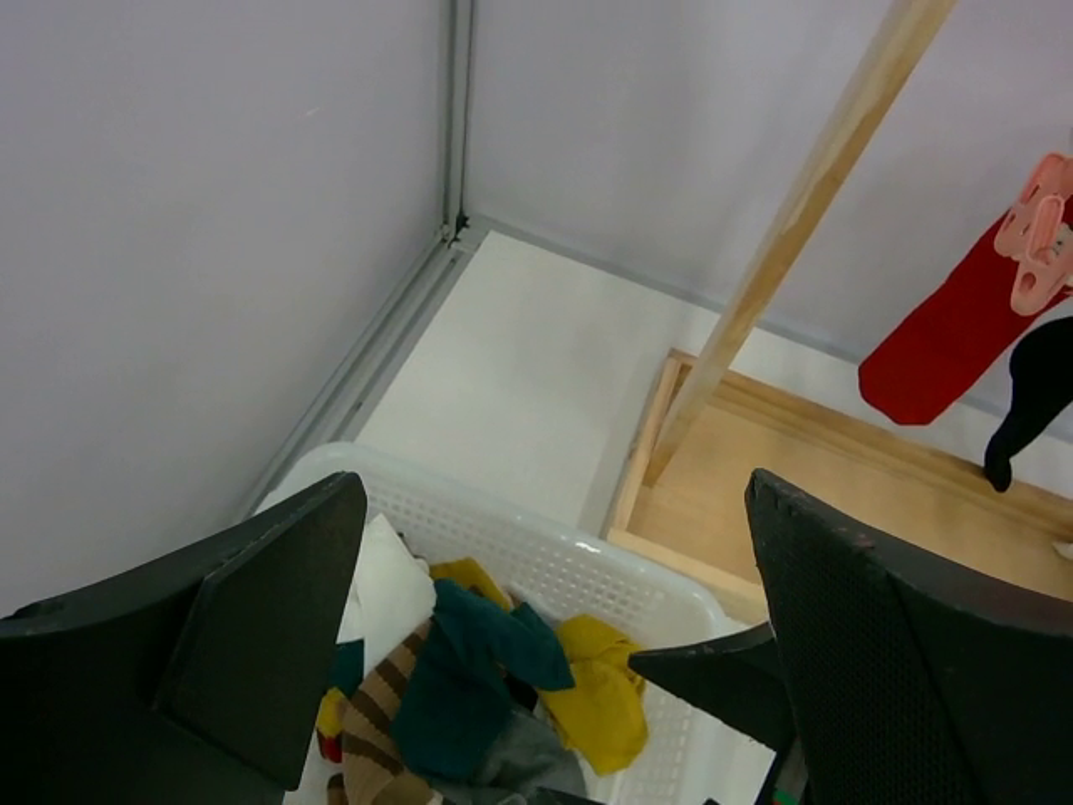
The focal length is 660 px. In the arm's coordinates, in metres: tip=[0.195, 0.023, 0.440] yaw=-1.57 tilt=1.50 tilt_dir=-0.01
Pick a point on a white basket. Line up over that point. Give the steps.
White basket: pixel (575, 574)
Spot straight below the gripper: (465, 748)
Offset right in the image ≈ 0.076 m
Offset up in the image ≈ 0.122 m
Image right, in the arm's axes = (cos(yaw), sin(yaw)) = (cos(-1.57), sin(-1.57)) = (0.001, -1.000)
Image up, in the arm's axes = (-sin(yaw), cos(yaw)) = (1.000, 0.001)
Move = offset right · image right + offset up · image up = 0.076 · (0.001, -1.000) + 0.122 · (1.000, 0.001) = (0.122, -0.076) m
New position = tip + move = (0.195, 0.023) + (0.122, -0.076) = (0.317, -0.053) m
Length of the move = √(0.122² + (-0.076)²) = 0.144 m
Lined up before moving (within 0.02 m)? 0.144 ≥ 0.02, so no
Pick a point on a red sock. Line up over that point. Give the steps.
Red sock: pixel (929, 361)
Spot straight below the gripper: (465, 748)
Offset right in the image ≈ 0.318 m
Offset up in the image ≈ 0.242 m
Image right, in the arm's axes = (cos(yaw), sin(yaw)) = (cos(-1.57), sin(-1.57)) = (0.001, -1.000)
Image up, in the arm's axes = (-sin(yaw), cos(yaw)) = (1.000, 0.001)
Move = offset right · image right + offset up · image up = 0.318 · (0.001, -1.000) + 0.242 · (1.000, 0.001) = (0.242, -0.318) m
New position = tip + move = (0.195, 0.023) + (0.242, -0.318) = (0.437, -0.295) m
Length of the move = √(0.242² + (-0.318)²) = 0.400 m
Lined up before moving (within 0.02 m)? 0.400 ≥ 0.02, so no
